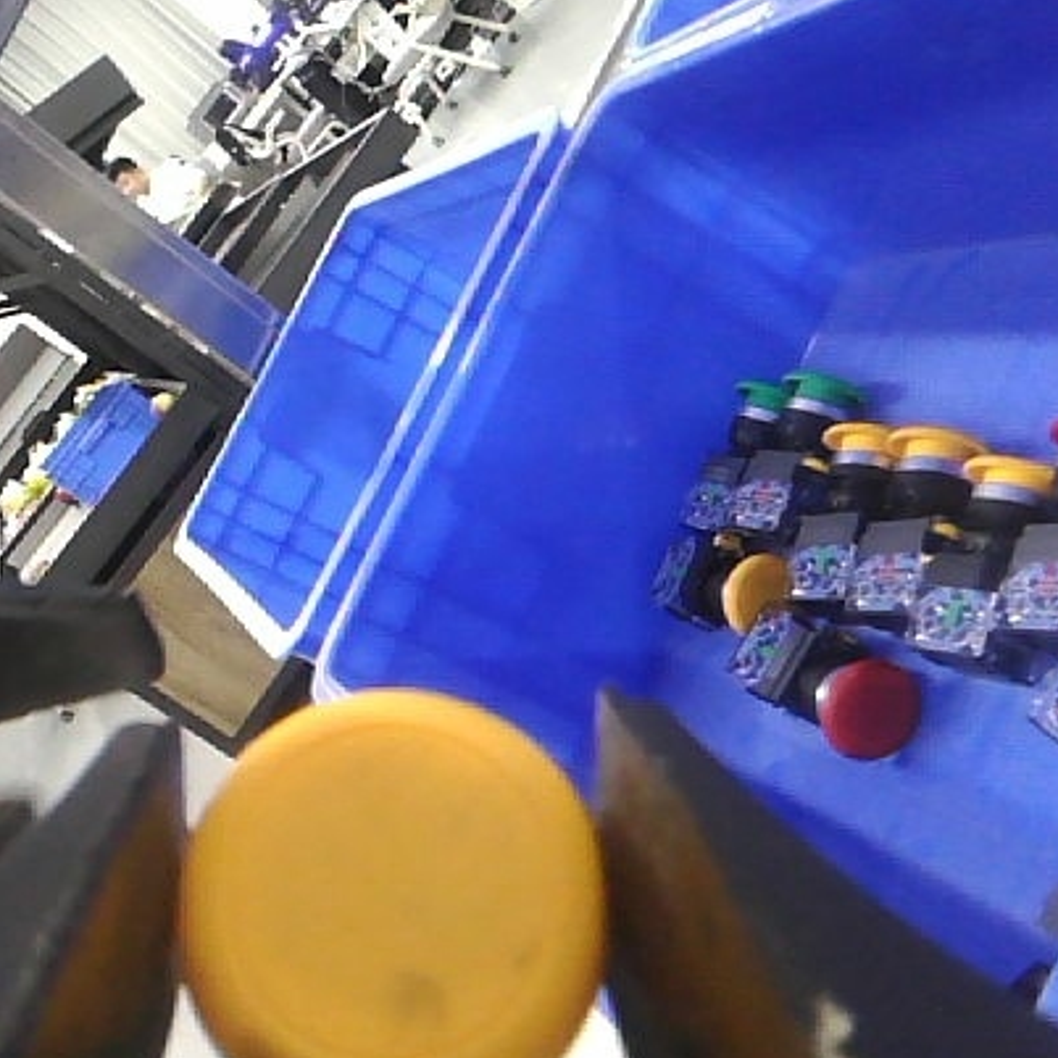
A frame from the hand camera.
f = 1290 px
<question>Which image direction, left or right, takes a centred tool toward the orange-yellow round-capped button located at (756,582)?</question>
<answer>Right.</answer>
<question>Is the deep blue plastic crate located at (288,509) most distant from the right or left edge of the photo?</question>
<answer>Right.</answer>
